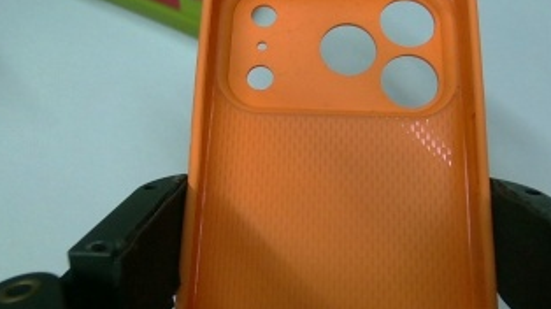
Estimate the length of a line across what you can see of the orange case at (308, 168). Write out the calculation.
Actual size ~ 6.6 cm
Endpoints: (190, 168), (486, 168)
Apparent size = 486 - 190 = 296 px
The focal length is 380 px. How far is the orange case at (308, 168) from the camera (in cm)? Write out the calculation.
Depth = focal length * actual size / apparent size = 380 * 6.6 / 296 = 8.5 cm
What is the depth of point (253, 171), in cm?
8.9
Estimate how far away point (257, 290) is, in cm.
8.2
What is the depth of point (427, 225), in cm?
8.6
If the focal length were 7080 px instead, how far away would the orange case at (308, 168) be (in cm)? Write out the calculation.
Depth = focal length * actual size / apparent size = 7080 * 6.6 / 296 = 157.9 cm
